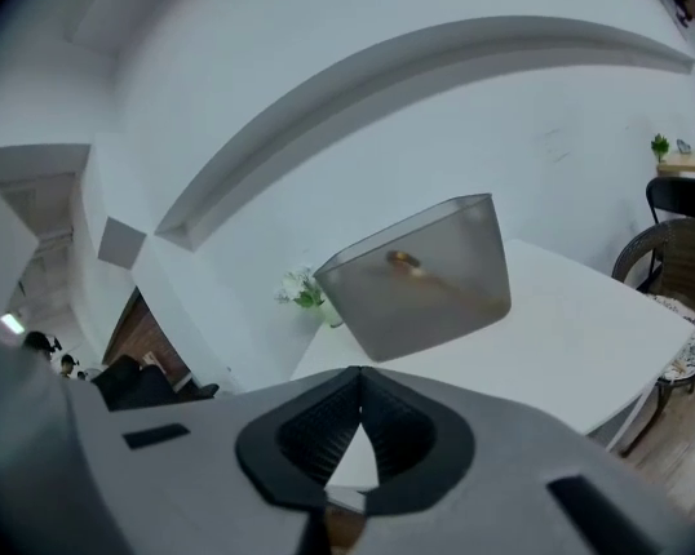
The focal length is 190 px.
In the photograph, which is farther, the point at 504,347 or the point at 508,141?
the point at 508,141

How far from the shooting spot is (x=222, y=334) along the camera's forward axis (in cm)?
83.5

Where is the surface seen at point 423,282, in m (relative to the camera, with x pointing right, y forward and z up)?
(0.128, 0.317, -0.008)

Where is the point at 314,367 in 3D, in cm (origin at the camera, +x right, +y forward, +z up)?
(-9.2, 51.1, -24.8)

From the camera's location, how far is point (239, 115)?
465mm

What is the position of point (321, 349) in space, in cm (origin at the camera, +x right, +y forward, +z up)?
(-8.4, 59.0, -22.5)

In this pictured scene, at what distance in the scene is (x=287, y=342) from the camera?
0.908 m

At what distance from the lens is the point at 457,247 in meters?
0.283

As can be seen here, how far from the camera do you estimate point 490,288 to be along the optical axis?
0.302 metres

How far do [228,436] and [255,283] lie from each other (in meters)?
0.874

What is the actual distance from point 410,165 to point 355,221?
0.266 meters

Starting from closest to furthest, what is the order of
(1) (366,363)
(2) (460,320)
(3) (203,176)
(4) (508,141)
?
1. (2) (460,320)
2. (1) (366,363)
3. (4) (508,141)
4. (3) (203,176)

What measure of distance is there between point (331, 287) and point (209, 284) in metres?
0.828

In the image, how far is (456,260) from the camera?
292 mm

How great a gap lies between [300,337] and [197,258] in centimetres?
65.4

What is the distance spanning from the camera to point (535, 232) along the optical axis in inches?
21.57

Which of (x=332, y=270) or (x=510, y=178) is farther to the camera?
(x=510, y=178)

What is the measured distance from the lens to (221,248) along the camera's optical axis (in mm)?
808

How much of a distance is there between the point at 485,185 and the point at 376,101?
1.551 feet

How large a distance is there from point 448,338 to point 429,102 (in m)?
0.733

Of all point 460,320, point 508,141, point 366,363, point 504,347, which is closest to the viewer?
point 504,347

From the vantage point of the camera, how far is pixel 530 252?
43.8 centimetres

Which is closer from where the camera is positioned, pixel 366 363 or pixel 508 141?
pixel 366 363
